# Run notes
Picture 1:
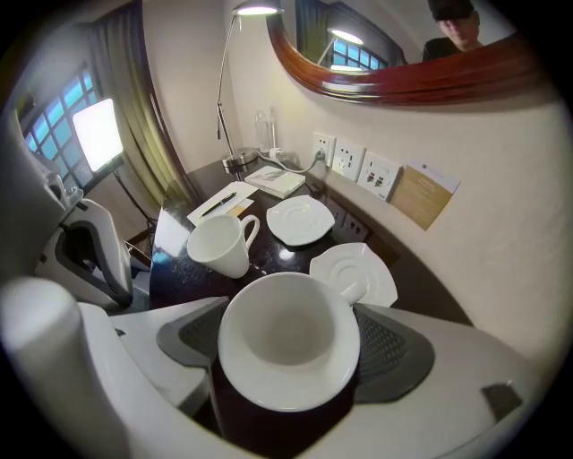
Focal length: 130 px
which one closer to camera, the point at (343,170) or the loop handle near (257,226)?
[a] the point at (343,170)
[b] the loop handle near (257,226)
b
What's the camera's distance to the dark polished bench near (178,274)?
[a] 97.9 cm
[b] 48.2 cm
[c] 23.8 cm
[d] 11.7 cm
c
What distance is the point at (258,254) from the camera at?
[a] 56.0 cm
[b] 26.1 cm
b
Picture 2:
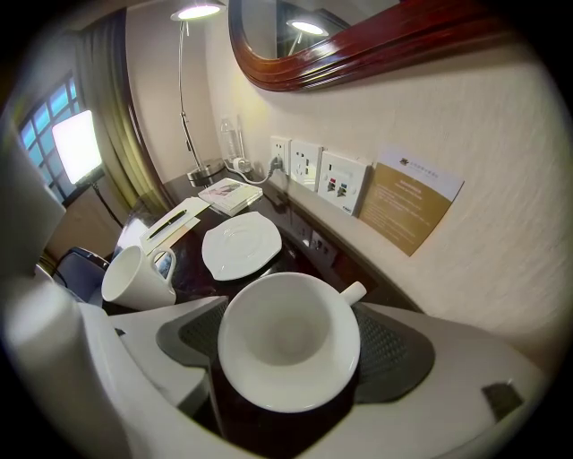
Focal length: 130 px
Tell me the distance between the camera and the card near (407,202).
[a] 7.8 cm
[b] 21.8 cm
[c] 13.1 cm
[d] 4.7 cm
c
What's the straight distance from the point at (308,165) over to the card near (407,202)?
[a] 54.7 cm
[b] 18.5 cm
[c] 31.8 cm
b
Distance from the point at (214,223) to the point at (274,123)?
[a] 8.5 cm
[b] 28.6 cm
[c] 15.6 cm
b
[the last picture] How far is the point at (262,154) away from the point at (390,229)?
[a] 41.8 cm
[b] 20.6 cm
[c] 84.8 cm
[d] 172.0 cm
a
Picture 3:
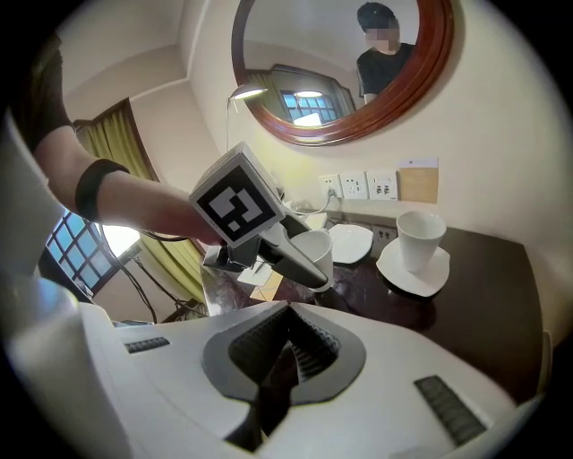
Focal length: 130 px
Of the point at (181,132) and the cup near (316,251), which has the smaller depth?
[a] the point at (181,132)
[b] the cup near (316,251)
b
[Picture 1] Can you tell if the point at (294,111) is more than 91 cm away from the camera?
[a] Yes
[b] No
b
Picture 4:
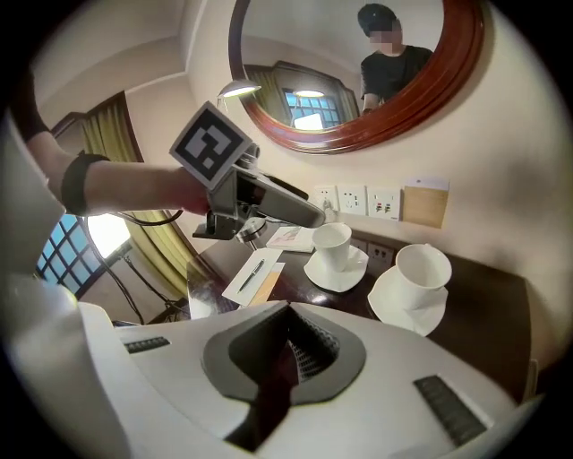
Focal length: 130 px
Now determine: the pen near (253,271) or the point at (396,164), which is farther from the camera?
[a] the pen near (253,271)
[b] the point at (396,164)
a
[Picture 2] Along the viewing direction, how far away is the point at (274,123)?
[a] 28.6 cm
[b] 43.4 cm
a
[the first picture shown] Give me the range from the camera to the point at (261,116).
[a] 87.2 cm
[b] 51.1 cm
b
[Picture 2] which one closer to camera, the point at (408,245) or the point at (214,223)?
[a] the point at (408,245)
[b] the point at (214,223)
a
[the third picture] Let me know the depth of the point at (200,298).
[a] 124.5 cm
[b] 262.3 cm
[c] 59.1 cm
a
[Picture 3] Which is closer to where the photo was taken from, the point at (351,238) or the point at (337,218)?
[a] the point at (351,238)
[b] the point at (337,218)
a
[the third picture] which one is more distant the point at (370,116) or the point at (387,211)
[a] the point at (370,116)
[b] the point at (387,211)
b
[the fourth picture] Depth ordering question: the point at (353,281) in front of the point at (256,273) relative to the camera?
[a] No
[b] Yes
b
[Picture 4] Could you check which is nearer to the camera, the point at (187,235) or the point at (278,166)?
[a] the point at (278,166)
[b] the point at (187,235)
a
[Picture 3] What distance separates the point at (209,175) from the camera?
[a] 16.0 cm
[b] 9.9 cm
b
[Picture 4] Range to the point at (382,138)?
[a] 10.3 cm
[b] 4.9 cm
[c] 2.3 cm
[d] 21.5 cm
d
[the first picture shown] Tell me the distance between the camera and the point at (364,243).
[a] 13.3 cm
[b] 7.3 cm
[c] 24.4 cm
c
